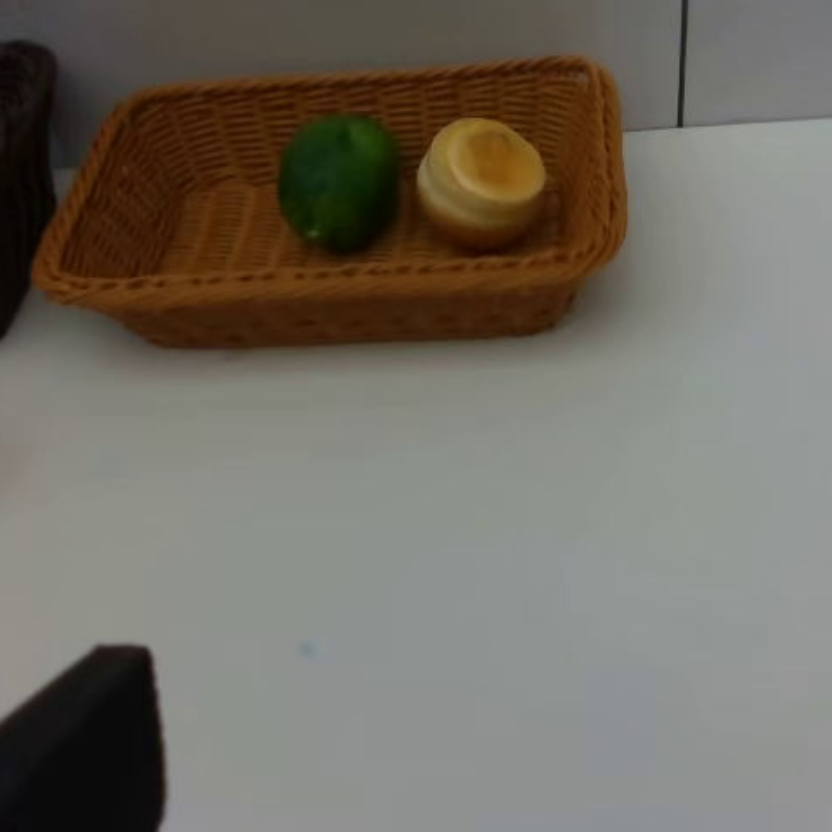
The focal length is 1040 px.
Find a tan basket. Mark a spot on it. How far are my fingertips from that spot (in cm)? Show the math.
Where the fingertips would meet: at (512, 691), depth ≈ 12.0 cm
Tan basket: at (335, 297), depth ≈ 49.2 cm
Ahead = object depth - fingertip depth = 49.2 - 12.0 = 37.2 cm
Right of the fingertips ≈ -6.9 cm
Down from the fingertips ≈ -9.0 cm
Distance = sqrt(ahead^2 + right^2 + down^2) = sqrt(37.2^2 + (-6.9)^2 + (-9.0)^2) = 38.9 cm
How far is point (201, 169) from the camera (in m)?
0.646
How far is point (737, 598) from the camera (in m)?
0.428
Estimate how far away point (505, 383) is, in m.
0.528
